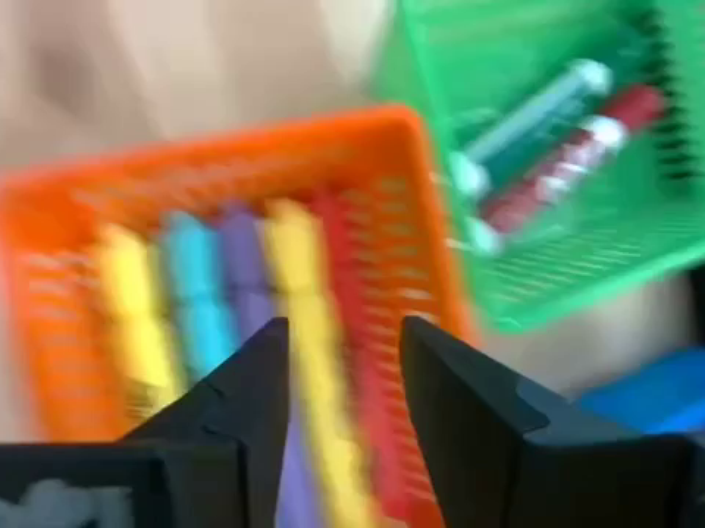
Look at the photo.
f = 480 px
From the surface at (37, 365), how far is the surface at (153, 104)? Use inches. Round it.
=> They're about 4 inches apart.
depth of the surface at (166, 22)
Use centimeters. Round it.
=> 16 centimeters.
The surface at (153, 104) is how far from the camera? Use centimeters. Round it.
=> Looks like 16 centimeters.
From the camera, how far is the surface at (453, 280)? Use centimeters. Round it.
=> It's 13 centimeters away.
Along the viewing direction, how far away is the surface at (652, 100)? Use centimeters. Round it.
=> Somewhere near 21 centimeters.
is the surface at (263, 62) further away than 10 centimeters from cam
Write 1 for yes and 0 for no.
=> 1
